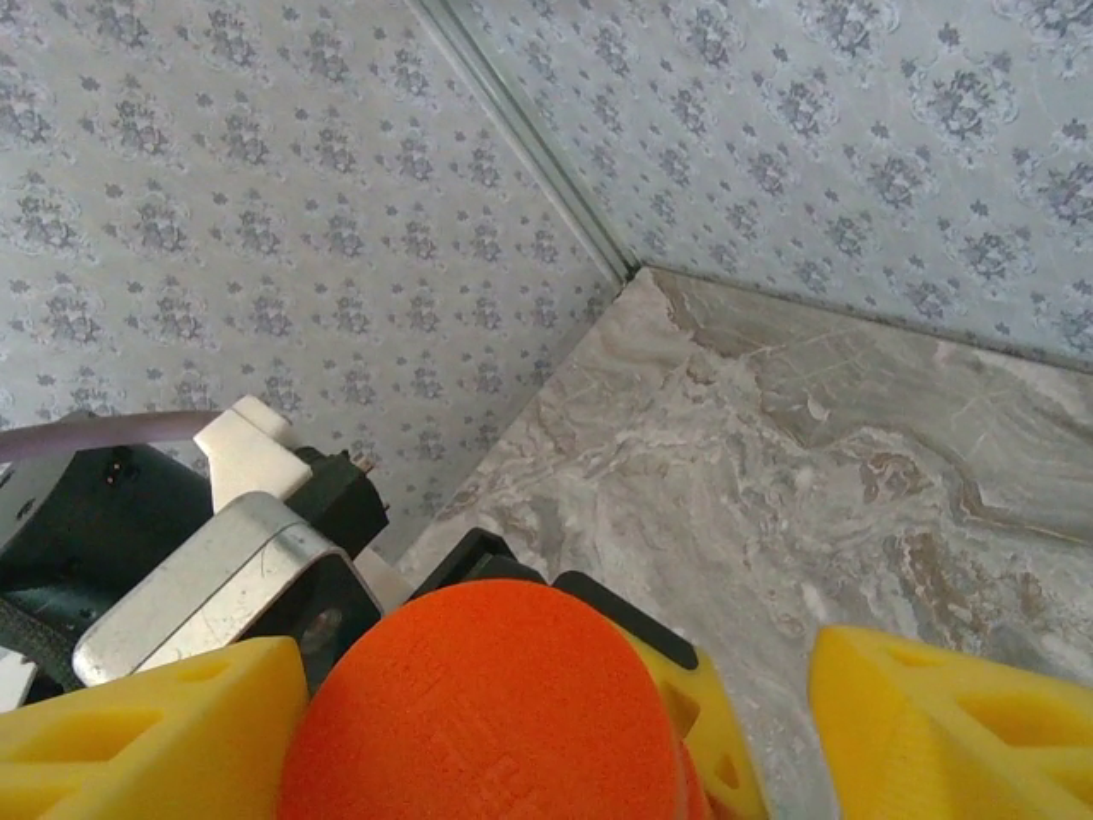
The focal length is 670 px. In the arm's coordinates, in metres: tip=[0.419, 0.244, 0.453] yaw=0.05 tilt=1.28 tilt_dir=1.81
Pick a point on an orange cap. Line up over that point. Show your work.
Orange cap: at (496, 699)
Where the gripper would land: (556, 663)
Error right in the image ≈ -0.002 m
Error up in the image ≈ -0.008 m
Image right, in the arm's axes = (cos(yaw), sin(yaw)) = (cos(0.05), sin(0.05)) = (0.999, 0.050)
Image up, in the arm's axes = (-sin(yaw), cos(yaw)) = (-0.050, 0.999)
Move = error right · image right + error up · image up = -0.002 · (0.999, 0.050) + (-0.008) · (-0.050, 0.999) = (-0.002, -0.008) m
Goal = tip + move = (0.419, 0.244) + (-0.002, -0.008) = (0.417, 0.236) m
Length of the move = √((-0.002)² + (-0.008)²) = 0.008 m
Lined up before moving (within 0.02 m)? 0.008 < 0.02, so yes
